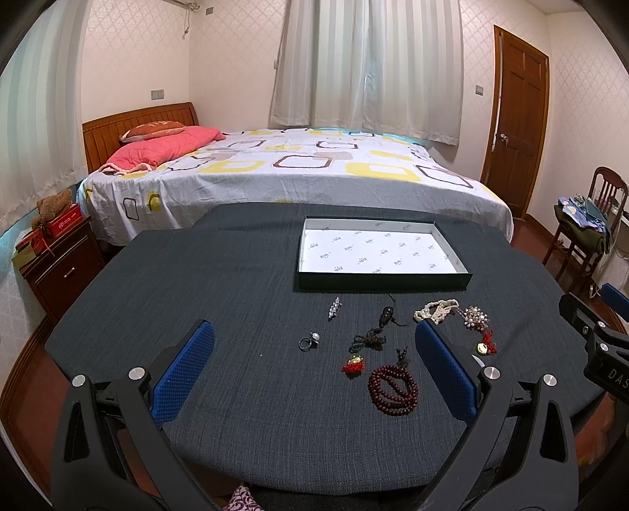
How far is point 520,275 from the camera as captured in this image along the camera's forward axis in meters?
0.430

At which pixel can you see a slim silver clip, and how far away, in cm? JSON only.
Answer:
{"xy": [335, 307], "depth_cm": 35.9}

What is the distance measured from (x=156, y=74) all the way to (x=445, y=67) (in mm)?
2410

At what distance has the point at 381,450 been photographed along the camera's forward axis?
188 millimetres

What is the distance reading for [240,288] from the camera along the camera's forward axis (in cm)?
39.9

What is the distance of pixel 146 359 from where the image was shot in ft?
0.855

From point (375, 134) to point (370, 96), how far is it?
0.338m

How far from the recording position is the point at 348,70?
153.5 centimetres

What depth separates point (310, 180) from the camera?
73.5 cm

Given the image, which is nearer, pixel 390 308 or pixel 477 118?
pixel 390 308

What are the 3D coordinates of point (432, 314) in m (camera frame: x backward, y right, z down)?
(-0.354, 0.192, 0.099)

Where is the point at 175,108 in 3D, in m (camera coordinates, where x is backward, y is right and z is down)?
(-1.596, -1.238, -1.287)

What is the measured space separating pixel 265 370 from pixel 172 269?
300 millimetres

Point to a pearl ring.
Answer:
(309,341)

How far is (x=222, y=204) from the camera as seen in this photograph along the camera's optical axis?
2.545ft

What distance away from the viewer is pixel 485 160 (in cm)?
180.1

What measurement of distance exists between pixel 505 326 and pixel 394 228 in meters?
0.343

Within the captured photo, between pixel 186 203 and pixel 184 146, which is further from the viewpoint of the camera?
pixel 184 146

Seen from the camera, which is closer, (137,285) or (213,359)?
(213,359)
